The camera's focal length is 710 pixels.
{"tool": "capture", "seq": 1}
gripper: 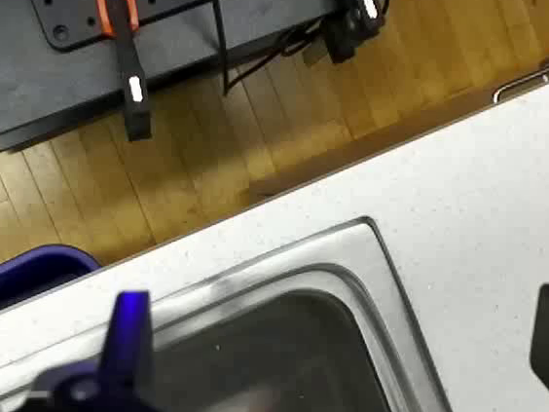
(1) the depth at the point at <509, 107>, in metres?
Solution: 0.7 metres
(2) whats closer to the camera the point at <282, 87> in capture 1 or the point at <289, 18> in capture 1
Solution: The point at <289, 18> in capture 1
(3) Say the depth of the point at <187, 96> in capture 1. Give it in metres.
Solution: 1.5 metres
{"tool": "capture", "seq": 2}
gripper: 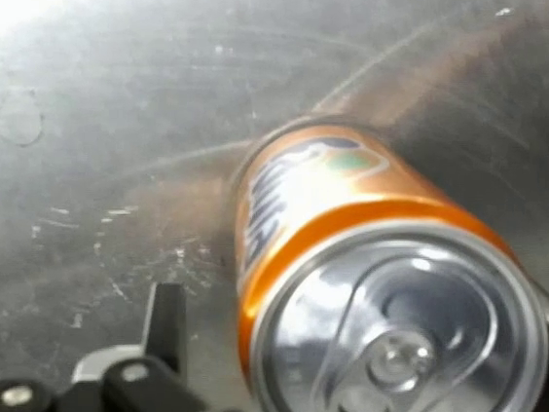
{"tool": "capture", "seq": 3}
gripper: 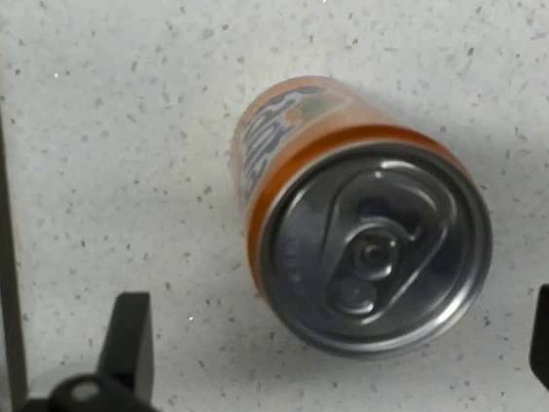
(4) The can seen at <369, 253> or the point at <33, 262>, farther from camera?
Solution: The point at <33, 262>
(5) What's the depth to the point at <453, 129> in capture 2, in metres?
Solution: 0.2 metres
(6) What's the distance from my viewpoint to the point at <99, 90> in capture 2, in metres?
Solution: 0.2 metres
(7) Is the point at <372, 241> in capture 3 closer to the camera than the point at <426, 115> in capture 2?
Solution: Yes
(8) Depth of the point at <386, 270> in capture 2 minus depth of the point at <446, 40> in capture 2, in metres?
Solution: -0.1 metres
